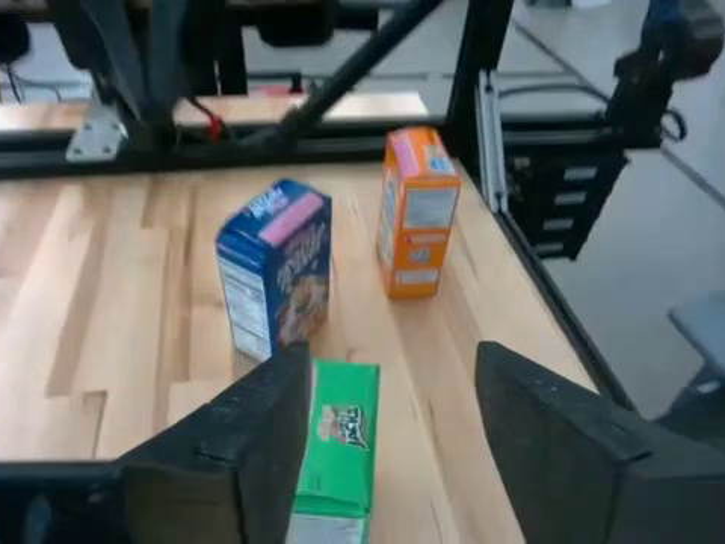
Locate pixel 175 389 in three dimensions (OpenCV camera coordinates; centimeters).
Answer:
(-13.6, 8.5, 35.0)

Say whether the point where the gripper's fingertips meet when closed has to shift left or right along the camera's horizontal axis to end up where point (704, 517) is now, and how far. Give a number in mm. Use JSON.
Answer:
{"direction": "right", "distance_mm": 25}

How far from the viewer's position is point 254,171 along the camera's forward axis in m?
0.555

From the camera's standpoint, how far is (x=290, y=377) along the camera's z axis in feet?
0.275

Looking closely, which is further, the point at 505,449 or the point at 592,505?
the point at 505,449

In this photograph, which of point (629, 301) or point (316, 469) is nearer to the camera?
point (316, 469)

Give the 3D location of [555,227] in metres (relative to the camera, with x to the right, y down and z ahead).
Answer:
(0.272, -0.063, 0.700)

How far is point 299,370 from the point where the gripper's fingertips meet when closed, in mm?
28

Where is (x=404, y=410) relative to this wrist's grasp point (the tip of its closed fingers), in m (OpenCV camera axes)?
(0.022, 0.080, 0.243)

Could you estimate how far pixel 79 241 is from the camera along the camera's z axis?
1.485 feet

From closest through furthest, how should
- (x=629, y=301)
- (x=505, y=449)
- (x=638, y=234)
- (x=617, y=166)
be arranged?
1. (x=505, y=449)
2. (x=617, y=166)
3. (x=629, y=301)
4. (x=638, y=234)

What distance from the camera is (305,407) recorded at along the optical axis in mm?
96

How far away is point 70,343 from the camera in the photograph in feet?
1.215

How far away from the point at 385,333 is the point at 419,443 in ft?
0.319

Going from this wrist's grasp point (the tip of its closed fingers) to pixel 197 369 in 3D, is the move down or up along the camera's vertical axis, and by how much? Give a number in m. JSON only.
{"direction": "down", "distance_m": 0.053}

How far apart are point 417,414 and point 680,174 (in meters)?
2.539

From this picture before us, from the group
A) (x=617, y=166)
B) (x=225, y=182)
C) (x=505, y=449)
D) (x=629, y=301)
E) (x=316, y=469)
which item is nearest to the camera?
(x=505, y=449)

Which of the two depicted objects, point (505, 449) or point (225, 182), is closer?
point (505, 449)

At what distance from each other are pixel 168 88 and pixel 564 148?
1.819 feet

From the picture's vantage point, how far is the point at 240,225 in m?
0.296

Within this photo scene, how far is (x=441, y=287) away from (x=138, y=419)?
0.880 ft

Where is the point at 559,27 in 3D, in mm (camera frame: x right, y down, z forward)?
(1481, -1838, 3713)

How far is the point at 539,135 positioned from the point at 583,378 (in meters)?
0.360

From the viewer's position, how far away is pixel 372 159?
58.5 cm

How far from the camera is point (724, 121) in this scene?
2.739 m

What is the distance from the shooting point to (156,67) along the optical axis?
185 mm

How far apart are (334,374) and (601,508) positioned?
170 millimetres
